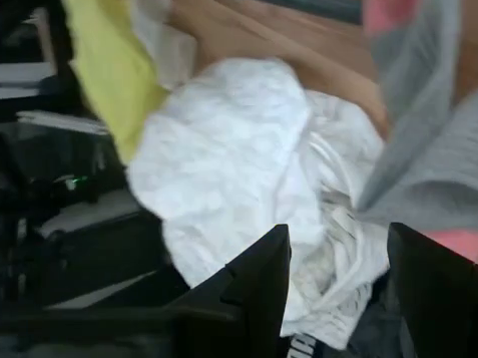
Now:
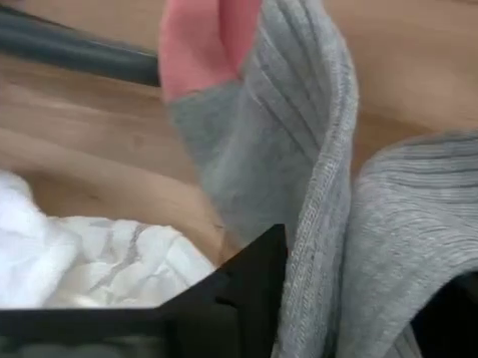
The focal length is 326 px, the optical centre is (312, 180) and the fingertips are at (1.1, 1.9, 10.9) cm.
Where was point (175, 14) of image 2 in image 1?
out of view
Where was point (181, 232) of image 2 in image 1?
[363, 108]
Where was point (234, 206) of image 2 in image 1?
[394, 100]
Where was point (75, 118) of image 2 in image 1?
[314, 31]
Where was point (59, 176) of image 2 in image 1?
[304, 64]
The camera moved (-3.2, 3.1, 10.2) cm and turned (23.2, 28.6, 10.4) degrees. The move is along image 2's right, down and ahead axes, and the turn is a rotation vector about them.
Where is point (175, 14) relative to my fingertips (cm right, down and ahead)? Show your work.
Match in image 1: out of view, so can't triangulate
Estimated depth ≈ 12.4 cm
Right of the camera = (x - centre x) × depth / focal length = (175 - 312) × 12.4 / 326 = -5.2 cm
Down from the camera = (y - centre y) × depth / focal length = (14 - 180) × 12.4 / 326 = -6.3 cm
Offset = (right, down, depth) - fingertips = (-5.2, -6.3, 12.4) - (1.1, 1.9, 10.9) = (-6.3, -8.2, 1.5) cm
Between the fingers? no
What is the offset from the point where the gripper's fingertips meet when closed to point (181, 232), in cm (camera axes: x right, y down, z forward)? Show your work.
Match in image 1: (363, 108)
Lens distortion: small, but there's too little parallax to triangulate reliably
Estimated depth ≈ 14.9 cm
Right of the camera = (x - centre x) × depth / focal length = (181 - 312) × 14.9 / 326 = -6.0 cm
Down from the camera = (y - centre y) × depth / focal length = (232 - 180) × 14.9 / 326 = 2.4 cm
Offset = (right, down, depth) - fingertips = (-6.0, 2.4, 14.9) - (1.1, 1.9, 10.9) = (-7.1, 0.5, 4.0) cm
Between the fingers? no
